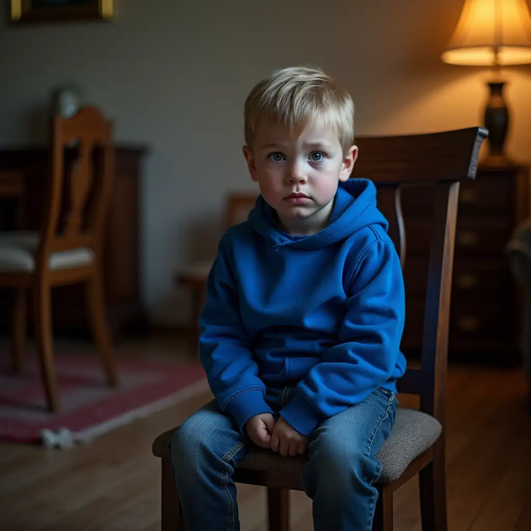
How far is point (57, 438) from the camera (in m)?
2.38
